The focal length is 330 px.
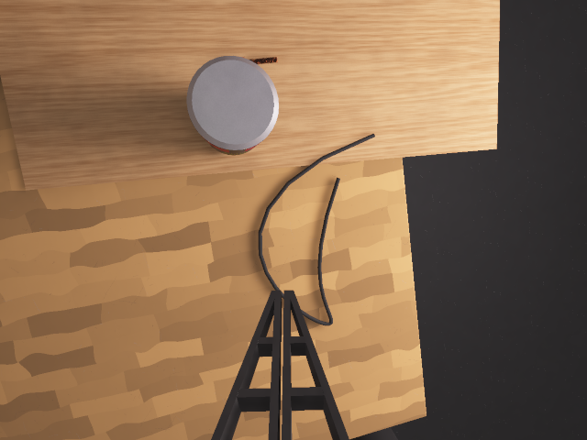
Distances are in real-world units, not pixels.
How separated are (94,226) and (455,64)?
1.457 feet

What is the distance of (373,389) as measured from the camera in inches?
17.52

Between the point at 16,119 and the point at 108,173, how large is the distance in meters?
0.093

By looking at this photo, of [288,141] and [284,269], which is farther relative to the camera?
[284,269]

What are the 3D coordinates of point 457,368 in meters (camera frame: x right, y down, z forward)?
(0.728, 0.662, 1.481)

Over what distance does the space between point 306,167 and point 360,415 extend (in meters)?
0.339

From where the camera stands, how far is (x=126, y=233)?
1.170ft

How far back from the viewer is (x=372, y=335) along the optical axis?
43.2cm

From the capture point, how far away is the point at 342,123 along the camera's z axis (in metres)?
0.379

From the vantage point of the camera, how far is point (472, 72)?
1.306 ft

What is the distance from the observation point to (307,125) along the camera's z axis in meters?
0.372

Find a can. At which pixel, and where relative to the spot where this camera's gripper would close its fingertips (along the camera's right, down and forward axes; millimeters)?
(232, 104), offset (-40, -111, 112)

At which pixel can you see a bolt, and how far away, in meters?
[264,60], 0.346 meters

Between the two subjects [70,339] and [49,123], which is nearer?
[49,123]

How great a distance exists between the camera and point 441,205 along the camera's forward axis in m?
1.340

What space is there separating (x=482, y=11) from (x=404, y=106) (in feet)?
0.473

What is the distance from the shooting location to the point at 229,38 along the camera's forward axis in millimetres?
343

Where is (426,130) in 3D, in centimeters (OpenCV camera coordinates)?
(16.0, -10.7, 39.9)

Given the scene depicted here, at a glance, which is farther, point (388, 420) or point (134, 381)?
point (388, 420)
